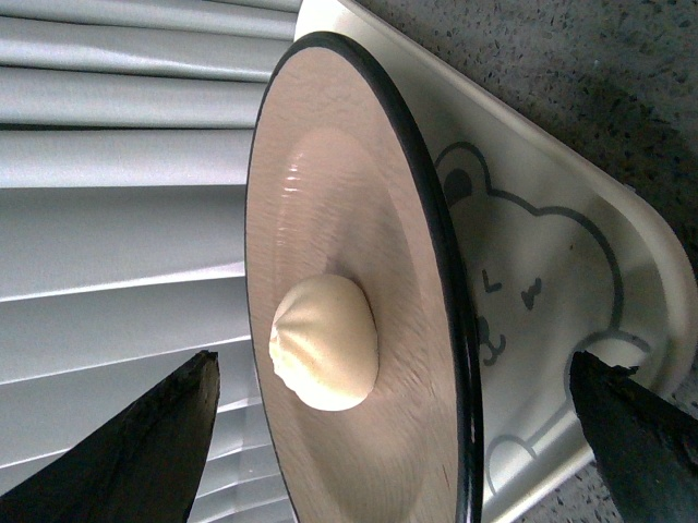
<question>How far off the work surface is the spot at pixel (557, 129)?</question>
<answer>0.0 centimeters.</answer>
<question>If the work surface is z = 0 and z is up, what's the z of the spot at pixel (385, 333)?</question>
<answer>2.3 centimeters.</answer>
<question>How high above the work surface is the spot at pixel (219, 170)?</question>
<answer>4.9 centimeters.</answer>
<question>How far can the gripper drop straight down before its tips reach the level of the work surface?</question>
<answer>5.8 centimeters.</answer>
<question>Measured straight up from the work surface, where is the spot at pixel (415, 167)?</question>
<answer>5.2 centimeters.</answer>
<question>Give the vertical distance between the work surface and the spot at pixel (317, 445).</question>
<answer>3.2 centimeters.</answer>
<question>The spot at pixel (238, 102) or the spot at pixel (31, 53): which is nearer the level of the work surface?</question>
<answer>The spot at pixel (238, 102).</answer>
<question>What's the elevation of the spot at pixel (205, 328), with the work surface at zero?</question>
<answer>5.3 centimeters.</answer>
